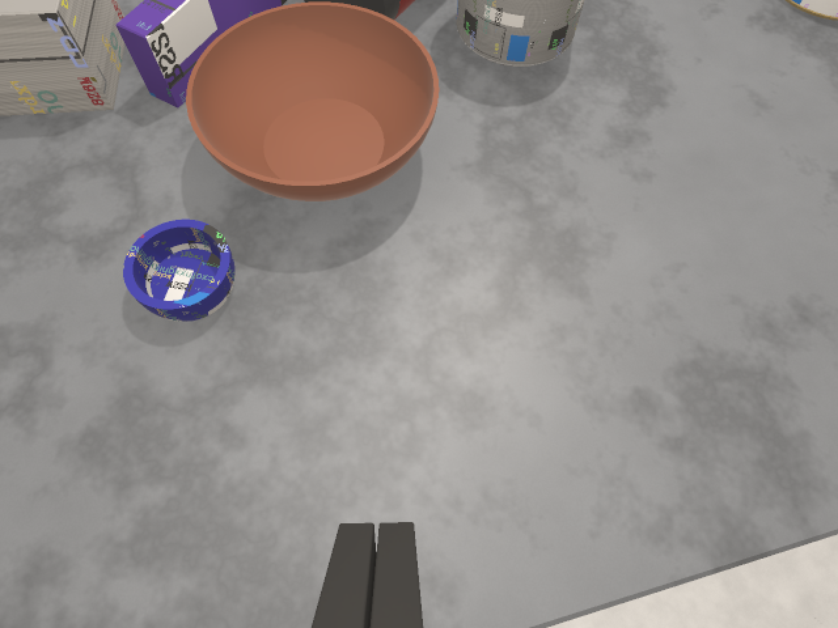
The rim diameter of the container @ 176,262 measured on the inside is 3.9 cm.
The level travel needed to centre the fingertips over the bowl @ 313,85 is 22.2 cm.
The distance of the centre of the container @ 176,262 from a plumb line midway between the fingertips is 16.6 cm.
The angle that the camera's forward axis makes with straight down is 26°.
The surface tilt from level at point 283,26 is 73°.
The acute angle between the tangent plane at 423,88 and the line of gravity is 22°.
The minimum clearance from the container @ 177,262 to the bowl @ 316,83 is 2.5 cm.
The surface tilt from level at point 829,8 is 89°.
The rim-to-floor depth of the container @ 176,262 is 1.6 cm.
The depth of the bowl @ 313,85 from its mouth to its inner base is 4.0 cm.
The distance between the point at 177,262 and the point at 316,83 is 13.0 cm.
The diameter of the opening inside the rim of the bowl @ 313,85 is 11.7 cm.
